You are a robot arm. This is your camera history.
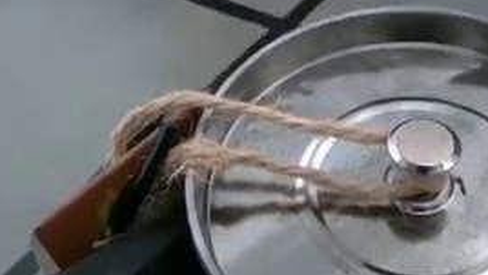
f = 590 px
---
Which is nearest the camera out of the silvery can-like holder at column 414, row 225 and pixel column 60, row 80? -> It looks like the silvery can-like holder at column 414, row 225 is nearer.
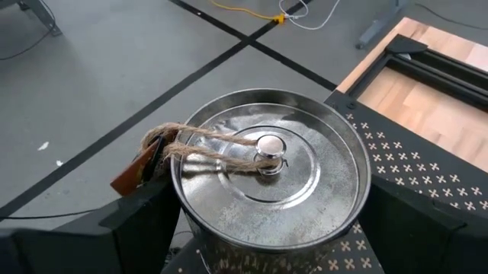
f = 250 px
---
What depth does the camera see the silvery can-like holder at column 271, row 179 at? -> That's 9.5 centimetres.
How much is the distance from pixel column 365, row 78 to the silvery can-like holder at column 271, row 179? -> Close to 42.0 centimetres.
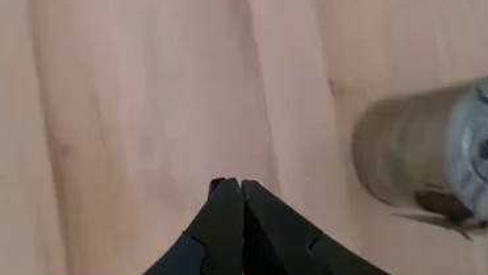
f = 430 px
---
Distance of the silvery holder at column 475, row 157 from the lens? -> About 21.9 centimetres from the camera.
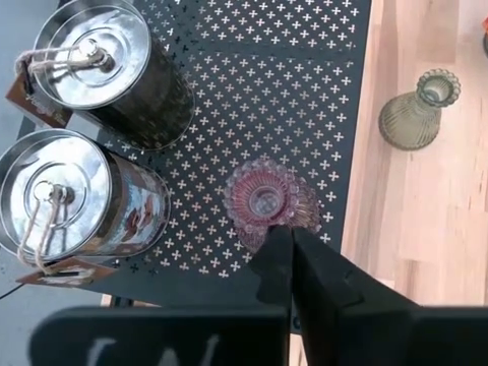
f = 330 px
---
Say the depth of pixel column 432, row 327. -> 3.3 centimetres, roughly.
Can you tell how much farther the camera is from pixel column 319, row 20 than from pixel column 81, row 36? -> 6.6 centimetres farther.
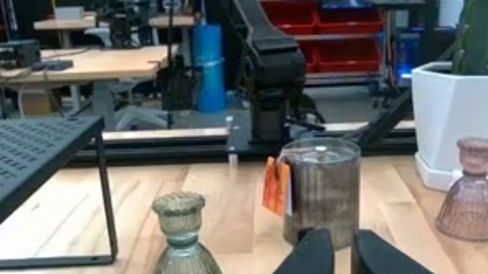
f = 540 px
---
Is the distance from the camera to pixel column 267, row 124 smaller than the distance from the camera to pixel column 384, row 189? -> No
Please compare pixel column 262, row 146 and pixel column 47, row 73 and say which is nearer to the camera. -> Pixel column 262, row 146, it seems.
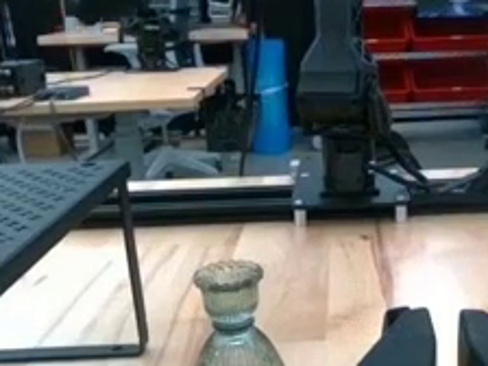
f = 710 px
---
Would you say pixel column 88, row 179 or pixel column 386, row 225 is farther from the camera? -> Pixel column 386, row 225.
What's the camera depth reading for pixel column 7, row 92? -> Depth: 234.9 centimetres.
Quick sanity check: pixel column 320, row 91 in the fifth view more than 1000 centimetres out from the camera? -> No
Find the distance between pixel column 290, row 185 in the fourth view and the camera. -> 17.3 centimetres.
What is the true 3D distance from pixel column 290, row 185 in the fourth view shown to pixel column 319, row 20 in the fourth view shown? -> Somewhere around 18.1 centimetres.
